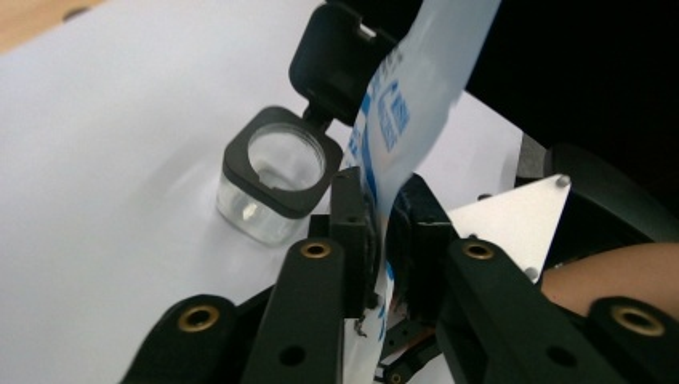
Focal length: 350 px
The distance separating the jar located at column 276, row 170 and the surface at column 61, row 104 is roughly 7 inches.
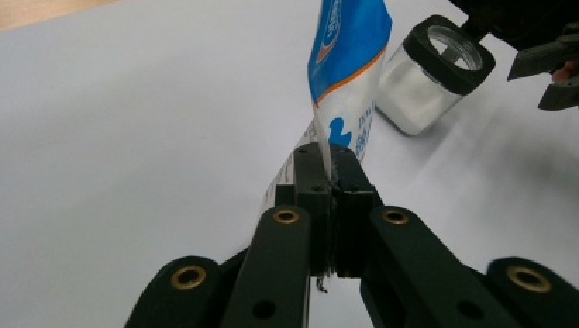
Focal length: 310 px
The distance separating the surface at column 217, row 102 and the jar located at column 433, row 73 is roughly 7 inches.
